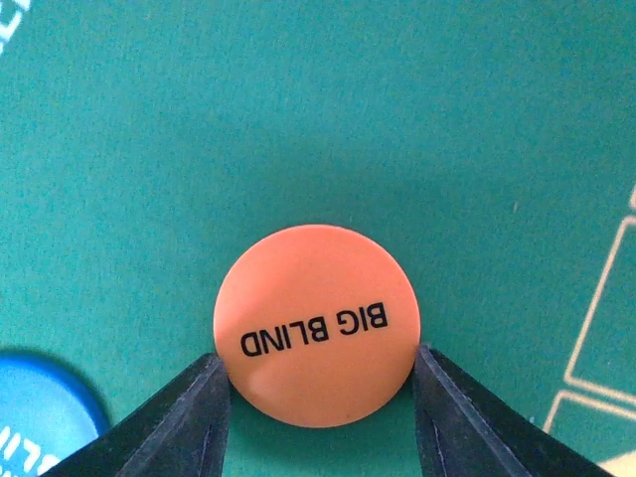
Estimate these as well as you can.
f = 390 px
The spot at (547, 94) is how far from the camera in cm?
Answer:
around 8.8 cm
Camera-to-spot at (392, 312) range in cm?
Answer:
around 8.8 cm
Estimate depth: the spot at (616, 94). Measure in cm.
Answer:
around 8.8 cm
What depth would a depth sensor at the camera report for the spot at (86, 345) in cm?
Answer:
around 9.4 cm
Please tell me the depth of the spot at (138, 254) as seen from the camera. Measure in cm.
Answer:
around 9.2 cm
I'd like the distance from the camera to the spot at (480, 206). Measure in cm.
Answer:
around 9.0 cm
